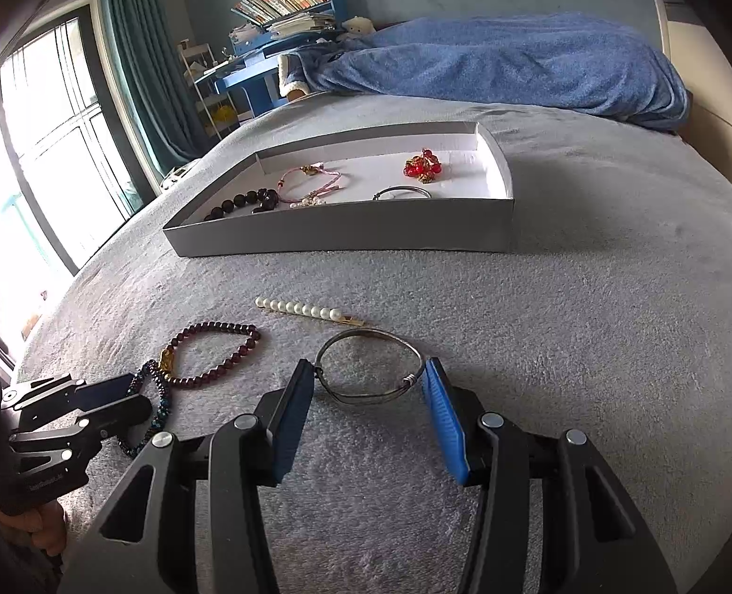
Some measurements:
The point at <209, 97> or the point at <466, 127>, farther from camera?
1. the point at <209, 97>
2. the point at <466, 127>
1
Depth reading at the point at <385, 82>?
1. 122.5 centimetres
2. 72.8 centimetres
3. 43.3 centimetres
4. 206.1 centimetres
2
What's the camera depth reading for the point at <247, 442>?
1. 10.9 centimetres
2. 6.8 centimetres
2
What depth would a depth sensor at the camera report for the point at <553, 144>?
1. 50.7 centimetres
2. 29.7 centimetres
2
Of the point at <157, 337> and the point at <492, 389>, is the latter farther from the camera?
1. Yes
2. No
2
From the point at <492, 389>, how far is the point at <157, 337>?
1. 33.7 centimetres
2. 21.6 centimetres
2
